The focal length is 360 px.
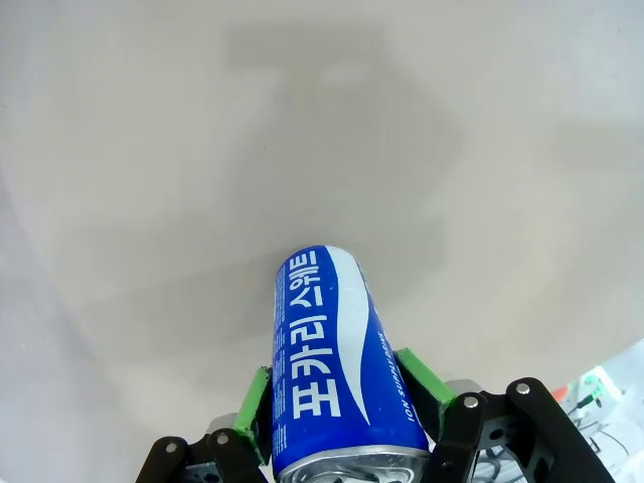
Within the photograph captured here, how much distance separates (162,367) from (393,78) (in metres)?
0.218

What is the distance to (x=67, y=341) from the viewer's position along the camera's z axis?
0.645ft

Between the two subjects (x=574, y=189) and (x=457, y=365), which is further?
(x=457, y=365)

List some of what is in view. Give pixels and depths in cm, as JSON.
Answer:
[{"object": "can", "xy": [332, 352], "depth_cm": 11.7}]

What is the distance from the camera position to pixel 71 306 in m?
0.186

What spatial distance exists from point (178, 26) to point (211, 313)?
15.3 cm

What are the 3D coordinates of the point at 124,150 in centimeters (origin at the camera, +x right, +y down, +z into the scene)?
(-9.2, -4.8, 15.4)

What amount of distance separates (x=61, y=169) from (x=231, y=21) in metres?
0.111

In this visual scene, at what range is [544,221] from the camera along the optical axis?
0.695 feet

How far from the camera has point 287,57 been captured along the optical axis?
0.149 meters

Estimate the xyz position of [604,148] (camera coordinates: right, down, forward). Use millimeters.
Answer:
(204, -71, 194)

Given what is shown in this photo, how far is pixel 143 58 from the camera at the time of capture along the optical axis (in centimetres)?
13.7

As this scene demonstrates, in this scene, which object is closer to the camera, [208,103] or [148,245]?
[208,103]

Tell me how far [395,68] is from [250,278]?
132 millimetres

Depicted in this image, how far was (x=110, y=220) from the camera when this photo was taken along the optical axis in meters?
0.168

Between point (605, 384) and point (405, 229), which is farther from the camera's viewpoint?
point (605, 384)

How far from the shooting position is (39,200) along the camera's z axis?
0.155 m

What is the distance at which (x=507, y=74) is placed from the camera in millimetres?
164
